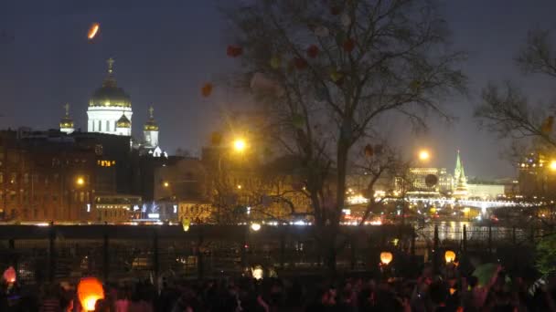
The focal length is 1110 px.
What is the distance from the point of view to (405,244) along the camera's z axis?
44.9 meters

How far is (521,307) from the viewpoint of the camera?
19.8 m

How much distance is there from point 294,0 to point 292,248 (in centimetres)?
1613

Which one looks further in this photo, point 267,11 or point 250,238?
point 250,238

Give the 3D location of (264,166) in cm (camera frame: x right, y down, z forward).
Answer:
(-38, 30, 3155)

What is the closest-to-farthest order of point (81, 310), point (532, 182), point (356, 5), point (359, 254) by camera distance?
point (81, 310) → point (356, 5) → point (532, 182) → point (359, 254)

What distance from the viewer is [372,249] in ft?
133

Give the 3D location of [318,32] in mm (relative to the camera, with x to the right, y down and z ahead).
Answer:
(1074, -3272, 29328)

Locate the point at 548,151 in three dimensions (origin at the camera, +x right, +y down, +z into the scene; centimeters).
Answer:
(778, -12, 3200)

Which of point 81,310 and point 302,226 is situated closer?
point 81,310

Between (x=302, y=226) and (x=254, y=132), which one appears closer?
(x=254, y=132)

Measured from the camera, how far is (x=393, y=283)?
84.4ft

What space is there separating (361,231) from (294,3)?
9947 mm

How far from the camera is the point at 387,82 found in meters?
30.0

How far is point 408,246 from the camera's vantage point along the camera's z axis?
4491 cm

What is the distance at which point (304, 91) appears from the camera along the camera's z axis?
29.9 metres

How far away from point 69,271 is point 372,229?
56.7 ft

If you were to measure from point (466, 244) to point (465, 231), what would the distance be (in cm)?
143

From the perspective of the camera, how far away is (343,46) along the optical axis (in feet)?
96.3

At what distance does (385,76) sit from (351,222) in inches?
1033

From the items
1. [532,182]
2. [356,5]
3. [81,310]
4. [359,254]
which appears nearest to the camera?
[81,310]

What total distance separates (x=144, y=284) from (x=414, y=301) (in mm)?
5900

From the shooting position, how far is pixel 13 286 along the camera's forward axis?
26781 millimetres
